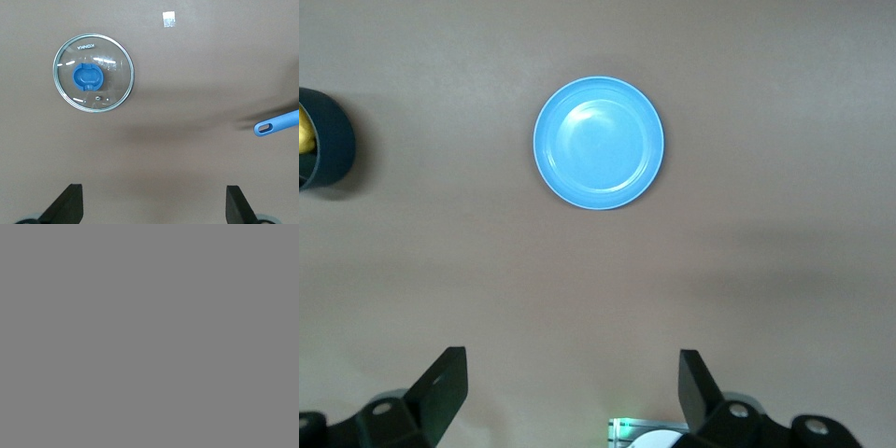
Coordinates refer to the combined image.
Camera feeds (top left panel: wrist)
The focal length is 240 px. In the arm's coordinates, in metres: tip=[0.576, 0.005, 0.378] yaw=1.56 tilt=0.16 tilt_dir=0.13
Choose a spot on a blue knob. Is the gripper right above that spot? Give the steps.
Blue knob: pixel (93, 73)
Going straight down, the gripper lands at: (162, 84)
Gap right in the image ≈ -0.133 m
Gap up in the image ≈ 0.034 m
Image right, in the arm's axes = (cos(yaw), sin(yaw)) = (cos(1.56), sin(1.56)) = (0.011, 1.000)
Image up, in the arm's axes = (-sin(yaw), cos(yaw)) = (-1.000, 0.011)
Move = gap right × image right + gap up × image up = -0.133 × (0.011, 1.000) + 0.034 × (-1.000, 0.011) = (-0.035, -0.133) m
Target = tip + move = (0.576, 0.005) + (-0.035, -0.133) = (0.541, -0.128) m
Distance to move = √((-0.035)² + (-0.133)²) = 0.138 m
Lined up (within 0.02 m)? 0.138 ≥ 0.02, so no
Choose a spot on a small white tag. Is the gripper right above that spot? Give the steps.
Small white tag: pixel (169, 19)
Going straight down, the gripper lands at: (162, 84)
Gap right in the image ≈ 0.019 m
Gap up in the image ≈ 0.135 m
Image right, in the arm's axes = (cos(yaw), sin(yaw)) = (cos(1.56), sin(1.56)) = (0.011, 1.000)
Image up, in the arm's axes = (-sin(yaw), cos(yaw)) = (-1.000, 0.011)
Move = gap right × image right + gap up × image up = 0.019 × (0.011, 1.000) + 0.135 × (-1.000, 0.011) = (-0.135, 0.020) m
Target = tip + move = (0.576, 0.005) + (-0.135, 0.020) = (0.441, 0.025) m
Distance to move = √((-0.135)² + 0.020²) = 0.136 m
Lined up (within 0.02 m)? 0.136 ≥ 0.02, so no
